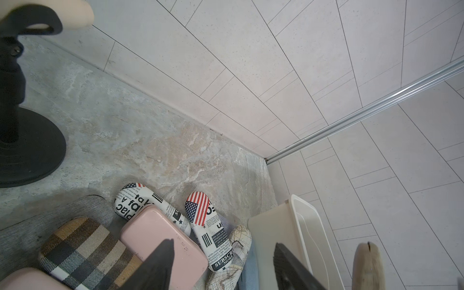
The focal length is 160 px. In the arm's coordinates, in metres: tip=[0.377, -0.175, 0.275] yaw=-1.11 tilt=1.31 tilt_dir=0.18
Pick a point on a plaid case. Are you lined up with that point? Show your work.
Plaid case: pixel (84, 257)
Where the gripper would land, going straight down: (107, 276)
Error right in the picture ≈ -0.033 m
Error up in the picture ≈ 0.014 m
Picture right, in the arm's axes = (cos(yaw), sin(yaw)) = (cos(-1.11), sin(-1.11)) = (0.445, -0.896)
Picture up, in the arm's axes = (-sin(yaw), cos(yaw)) = (0.896, 0.445)
Move = error right · picture right + error up · picture up = -0.033 · (0.445, -0.896) + 0.014 · (0.896, 0.445) = (-0.002, 0.036) m
New position = tip + move = (0.377, -0.175) + (-0.002, 0.036) = (0.375, -0.139) m
Length of the move = √((-0.002)² + 0.036²) = 0.036 m
Lined up (within 0.02 m)? 0.036 ≥ 0.02, so no
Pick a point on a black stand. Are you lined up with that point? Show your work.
Black stand: pixel (42, 149)
Where the gripper would land, going straight down: (107, 276)
Error right in the picture ≈ -0.138 m
Error up in the picture ≈ 0.134 m
Picture right, in the arm's axes = (cos(yaw), sin(yaw)) = (cos(-1.11), sin(-1.11)) = (0.445, -0.896)
Picture up, in the arm's axes = (-sin(yaw), cos(yaw)) = (0.896, 0.445)
Move = error right · picture right + error up · picture up = -0.138 · (0.445, -0.896) + 0.134 · (0.896, 0.445) = (0.059, 0.183) m
New position = tip + move = (0.377, -0.175) + (0.059, 0.183) = (0.436, 0.008) m
Length of the move = √(0.059² + 0.183²) = 0.192 m
Lined up (within 0.02 m)? 0.192 ≥ 0.02, so no
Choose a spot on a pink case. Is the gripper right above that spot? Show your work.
Pink case: pixel (148, 228)
Where the gripper would land, going straight down: (107, 276)
Error right in the picture ≈ 0.034 m
Error up in the picture ≈ 0.062 m
Picture right, in the arm's axes = (cos(yaw), sin(yaw)) = (cos(-1.11), sin(-1.11)) = (0.445, -0.896)
Picture up, in the arm's axes = (-sin(yaw), cos(yaw)) = (0.896, 0.445)
Move = error right · picture right + error up · picture up = 0.034 · (0.445, -0.896) + 0.062 · (0.896, 0.445) = (0.071, -0.003) m
New position = tip + move = (0.377, -0.175) + (0.071, -0.003) = (0.448, -0.178) m
Length of the move = √(0.071² + (-0.003)²) = 0.071 m
Lined up (within 0.02 m)? 0.071 ≥ 0.02, so no
